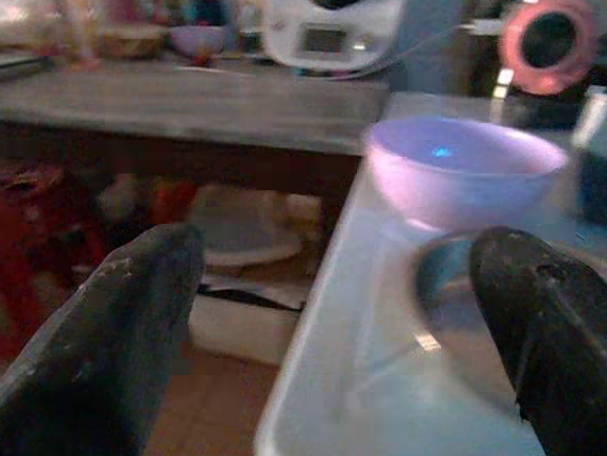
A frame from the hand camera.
(1) farther from camera: point 435,311 than point 47,67?
Solution: no
(2) Which is further off, point 367,295 or point 117,263?
Solution: point 367,295
(3) How far is point 518,294 from where the picture was taken? Use cm. Number only.
Solution: 7.9
(4) What distance is point 332,68 from the camera at? Use cm. Number only.
Solution: 82.0
(5) depth from camera for point 80,56
Use cm. Number only.
Solution: 88.6
